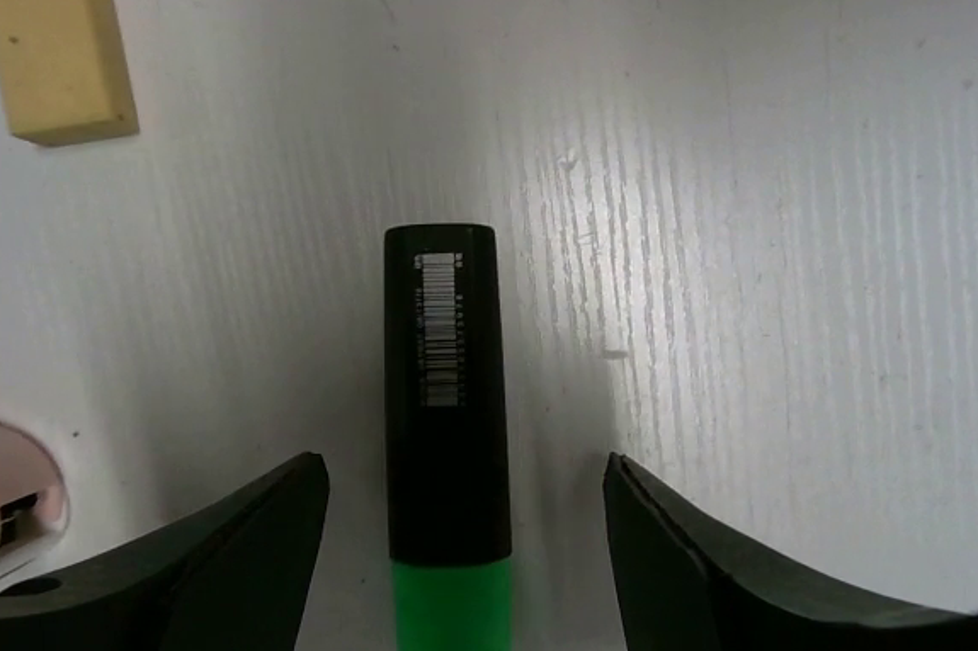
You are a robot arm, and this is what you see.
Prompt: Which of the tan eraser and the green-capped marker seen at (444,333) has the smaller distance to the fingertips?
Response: green-capped marker

